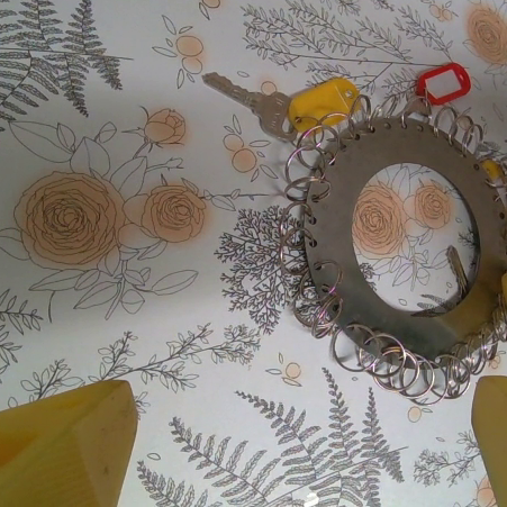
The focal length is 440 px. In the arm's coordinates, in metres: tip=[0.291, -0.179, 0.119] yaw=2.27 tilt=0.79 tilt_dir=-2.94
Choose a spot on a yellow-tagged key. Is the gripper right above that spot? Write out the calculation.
Yellow-tagged key: pixel (322, 101)
Going straight down, the gripper lands at: (199, 368)
Gap right in the picture ~ 0.060 m
Gap up in the picture ~ 0.135 m
Picture right, in the arm's axes = (cos(yaw), sin(yaw)) = (cos(2.27), sin(2.27)) = (-0.644, 0.765)
Picture up, in the arm's axes = (-sin(yaw), cos(yaw)) = (-0.765, -0.644)
Move = gap right * picture right + gap up * picture up = 0.060 * (-0.644, 0.765) + 0.135 * (-0.765, -0.644) = (-0.142, -0.041) m
New position = tip + move = (0.291, -0.179) + (-0.142, -0.041) = (0.149, -0.220) m
Length of the move = sqrt((-0.142)**2 + (-0.041)**2) = 0.148 m
Lined up (within 0.02 m)? 0.148 >= 0.02, so no
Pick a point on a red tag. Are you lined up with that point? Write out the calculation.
Red tag: pixel (442, 83)
Going straight down, the gripper lands at: (199, 368)
Gap right in the picture ~ 0.147 m
Gap up in the picture ~ 0.167 m
Picture right, in the arm's axes = (cos(yaw), sin(yaw)) = (cos(2.27), sin(2.27)) = (-0.644, 0.765)
Picture up, in the arm's axes = (-sin(yaw), cos(yaw)) = (-0.765, -0.644)
Move = gap right * picture right + gap up * picture up = 0.147 * (-0.644, 0.765) + 0.167 * (-0.765, -0.644) = (-0.222, 0.005) m
New position = tip + move = (0.291, -0.179) + (-0.222, 0.005) = (0.069, -0.174) m
Length of the move = sqrt((-0.222)**2 + 0.005**2) = 0.222 m
Lined up (within 0.02 m)? 0.222 >= 0.02, so no
